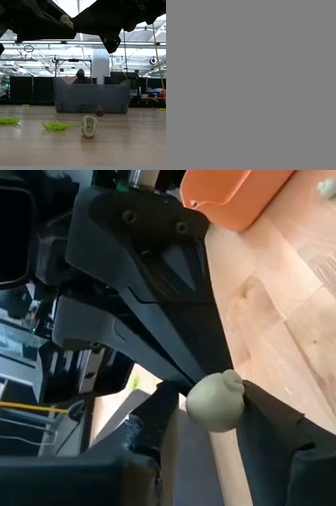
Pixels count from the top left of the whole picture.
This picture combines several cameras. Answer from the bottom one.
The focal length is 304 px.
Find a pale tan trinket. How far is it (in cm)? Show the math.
Location: (216, 400)
Opposite edges: (209, 374), (224, 431)
Apparent span = √((224 − 209)² + (431 − 374)²) = 59 px
True span ≈ 1.8 cm
Distance from the camera = focal length × true span / apparent span = 304 × 1.8 / 59 = 9.3 cm
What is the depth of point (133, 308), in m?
0.11
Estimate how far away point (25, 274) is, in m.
0.14
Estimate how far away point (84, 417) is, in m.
0.67
